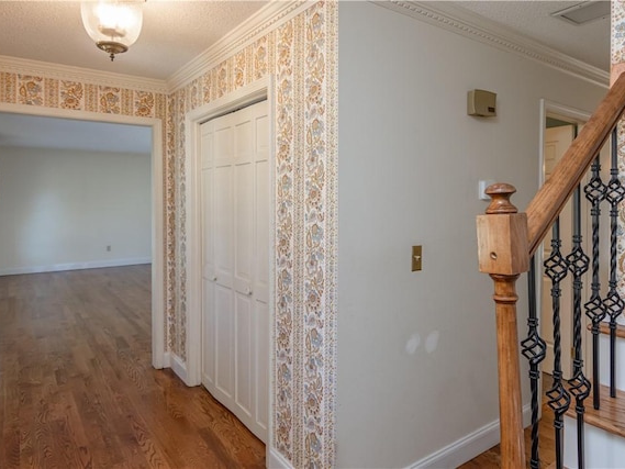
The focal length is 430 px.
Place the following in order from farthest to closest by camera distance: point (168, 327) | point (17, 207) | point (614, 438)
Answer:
1. point (17, 207)
2. point (168, 327)
3. point (614, 438)

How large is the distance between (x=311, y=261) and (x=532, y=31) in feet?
6.02

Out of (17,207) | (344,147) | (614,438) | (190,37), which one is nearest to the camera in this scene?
(614,438)

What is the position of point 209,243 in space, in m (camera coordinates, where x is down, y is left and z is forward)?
(0.06, 0.75, 3.15)

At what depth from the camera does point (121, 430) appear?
272cm

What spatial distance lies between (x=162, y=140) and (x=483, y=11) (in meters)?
2.57

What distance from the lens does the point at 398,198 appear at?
2.01 metres

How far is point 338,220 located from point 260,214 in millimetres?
747

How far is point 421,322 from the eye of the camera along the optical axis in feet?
7.00

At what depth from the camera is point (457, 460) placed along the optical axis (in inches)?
91.6

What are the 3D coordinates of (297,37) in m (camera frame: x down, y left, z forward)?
(-0.92, 0.07, 2.01)

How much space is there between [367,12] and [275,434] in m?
2.08

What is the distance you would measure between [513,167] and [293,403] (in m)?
1.82

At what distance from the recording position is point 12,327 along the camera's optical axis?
16.2 feet

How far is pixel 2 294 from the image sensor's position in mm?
6566

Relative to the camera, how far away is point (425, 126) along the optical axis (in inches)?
82.4

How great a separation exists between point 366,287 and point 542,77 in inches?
73.5

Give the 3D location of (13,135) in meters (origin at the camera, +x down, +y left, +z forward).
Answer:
(-1.52, 4.59, 6.70)

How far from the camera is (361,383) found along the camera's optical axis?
1926 millimetres

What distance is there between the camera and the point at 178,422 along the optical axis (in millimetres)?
2805

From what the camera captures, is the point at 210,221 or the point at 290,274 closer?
the point at 290,274

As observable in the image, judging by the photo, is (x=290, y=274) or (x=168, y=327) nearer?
(x=290, y=274)

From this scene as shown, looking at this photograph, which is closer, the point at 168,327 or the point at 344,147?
the point at 344,147
